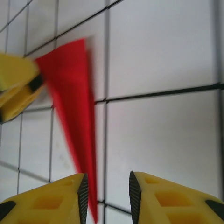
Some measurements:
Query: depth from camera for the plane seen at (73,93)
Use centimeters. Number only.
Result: 20.6
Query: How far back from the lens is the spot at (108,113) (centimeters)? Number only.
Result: 18.3
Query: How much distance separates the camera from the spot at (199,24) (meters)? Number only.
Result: 0.133
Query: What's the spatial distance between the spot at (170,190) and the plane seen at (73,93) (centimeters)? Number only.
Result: 15.9
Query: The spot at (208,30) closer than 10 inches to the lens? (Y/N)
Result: Y
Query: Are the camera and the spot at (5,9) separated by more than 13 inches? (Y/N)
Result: Y
